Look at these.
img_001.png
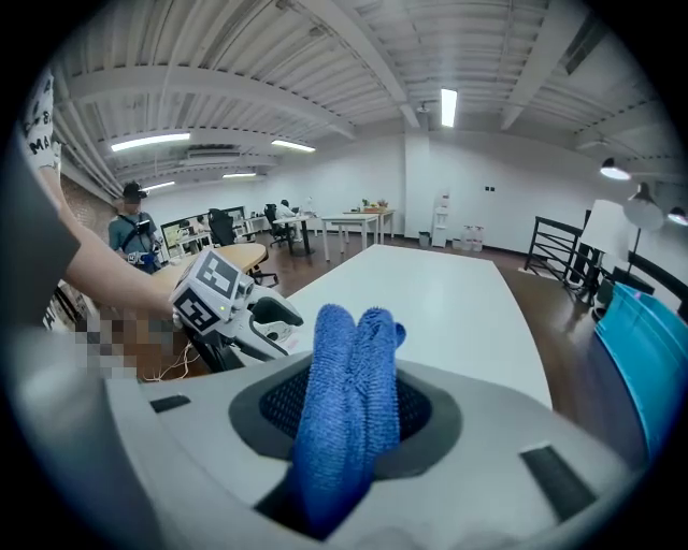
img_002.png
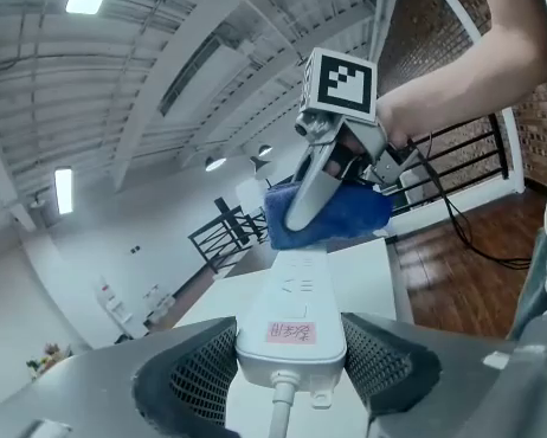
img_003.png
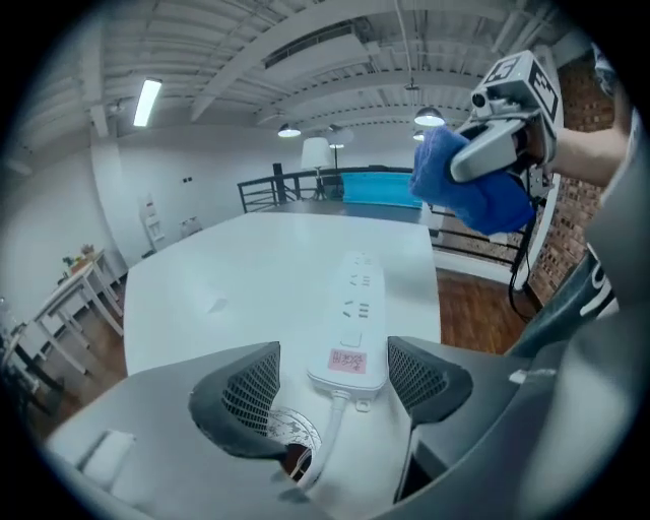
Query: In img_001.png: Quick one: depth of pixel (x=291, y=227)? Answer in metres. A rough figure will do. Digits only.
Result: 3.9
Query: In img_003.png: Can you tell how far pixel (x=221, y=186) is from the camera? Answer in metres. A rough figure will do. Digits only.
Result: 2.9
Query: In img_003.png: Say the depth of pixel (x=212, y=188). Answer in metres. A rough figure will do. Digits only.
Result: 2.8
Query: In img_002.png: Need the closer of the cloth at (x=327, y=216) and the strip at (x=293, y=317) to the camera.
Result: strip
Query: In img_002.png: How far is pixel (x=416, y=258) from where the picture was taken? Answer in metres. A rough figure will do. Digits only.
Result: 1.1
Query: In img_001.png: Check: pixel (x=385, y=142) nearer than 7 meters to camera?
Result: yes
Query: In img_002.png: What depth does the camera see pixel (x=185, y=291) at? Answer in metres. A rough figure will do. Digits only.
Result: 3.4
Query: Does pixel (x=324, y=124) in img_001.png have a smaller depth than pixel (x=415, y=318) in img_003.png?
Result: no
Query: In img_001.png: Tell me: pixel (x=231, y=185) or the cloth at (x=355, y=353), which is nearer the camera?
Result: cloth at (x=355, y=353)
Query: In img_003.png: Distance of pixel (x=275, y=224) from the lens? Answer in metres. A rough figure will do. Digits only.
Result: 0.5
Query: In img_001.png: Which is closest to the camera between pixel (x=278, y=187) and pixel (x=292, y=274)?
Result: pixel (x=292, y=274)
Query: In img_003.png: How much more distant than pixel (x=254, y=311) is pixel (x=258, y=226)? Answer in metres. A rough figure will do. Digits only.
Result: 0.3
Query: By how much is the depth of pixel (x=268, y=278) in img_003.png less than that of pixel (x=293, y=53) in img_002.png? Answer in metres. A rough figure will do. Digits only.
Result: 2.1
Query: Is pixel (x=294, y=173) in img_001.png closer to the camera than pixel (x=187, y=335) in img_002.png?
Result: no
